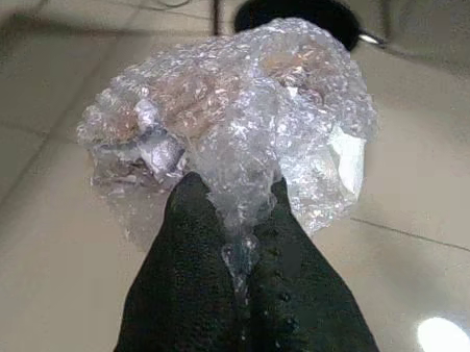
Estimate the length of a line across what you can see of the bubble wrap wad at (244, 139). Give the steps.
True size ≈ 9.0 cm
Edge pixels: (92, 180), (371, 106)
Size in the image = sqrt((371 - 92)^2 + (180 - 106)^2) = 289 px
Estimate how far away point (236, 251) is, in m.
0.07
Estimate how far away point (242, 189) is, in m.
0.08
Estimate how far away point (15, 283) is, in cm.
79.8
